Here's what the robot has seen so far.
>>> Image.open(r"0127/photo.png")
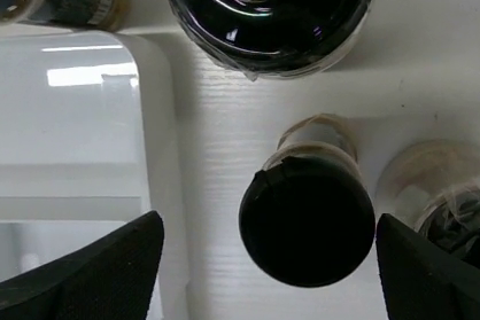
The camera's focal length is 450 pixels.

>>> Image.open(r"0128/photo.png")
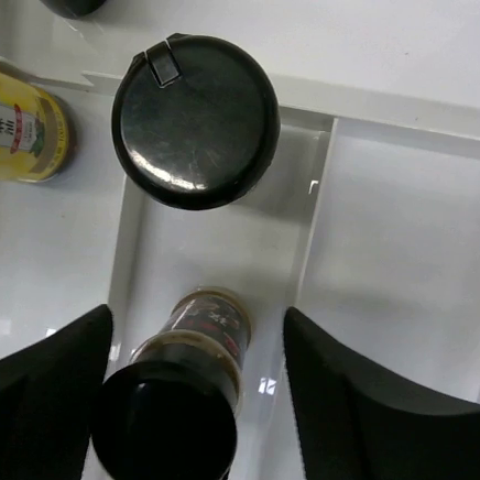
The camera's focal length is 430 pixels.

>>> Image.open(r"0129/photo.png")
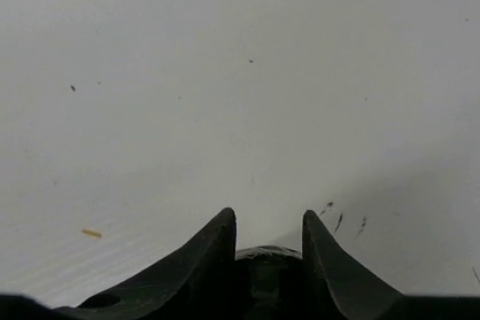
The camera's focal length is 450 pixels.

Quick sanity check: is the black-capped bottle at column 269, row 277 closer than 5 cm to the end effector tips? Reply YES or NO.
YES
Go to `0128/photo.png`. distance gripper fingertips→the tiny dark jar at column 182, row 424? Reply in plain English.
Distance is 4.8 cm.
